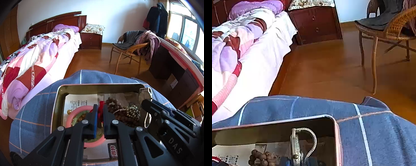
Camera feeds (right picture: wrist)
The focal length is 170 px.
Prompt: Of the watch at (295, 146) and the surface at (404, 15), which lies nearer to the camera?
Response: The watch at (295, 146).

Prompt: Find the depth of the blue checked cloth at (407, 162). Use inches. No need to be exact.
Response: Approx. 6 in.

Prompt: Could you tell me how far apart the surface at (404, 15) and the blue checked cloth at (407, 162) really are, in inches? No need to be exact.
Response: Approx. 31 in.

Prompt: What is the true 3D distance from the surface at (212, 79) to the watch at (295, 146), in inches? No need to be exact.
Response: Approx. 26 in.

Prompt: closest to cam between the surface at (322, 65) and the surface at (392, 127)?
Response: The surface at (392, 127).

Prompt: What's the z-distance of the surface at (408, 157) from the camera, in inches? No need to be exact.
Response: Approx. 6 in.

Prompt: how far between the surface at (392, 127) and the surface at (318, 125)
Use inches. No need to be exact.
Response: Approx. 4 in.

